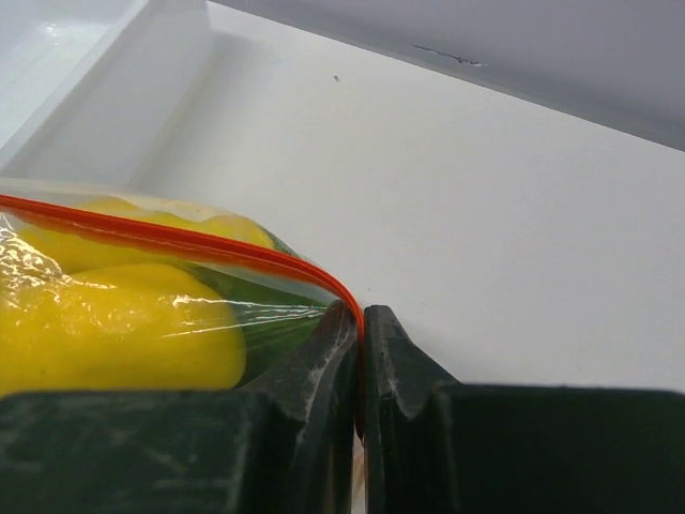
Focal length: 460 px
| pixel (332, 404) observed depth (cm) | 9 |
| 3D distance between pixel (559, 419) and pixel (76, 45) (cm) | 77 |
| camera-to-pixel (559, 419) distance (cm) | 3 |
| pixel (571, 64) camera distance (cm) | 53 |
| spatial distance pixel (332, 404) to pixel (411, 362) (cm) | 2 |
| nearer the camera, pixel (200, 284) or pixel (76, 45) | pixel (200, 284) |
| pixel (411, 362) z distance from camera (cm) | 9 |
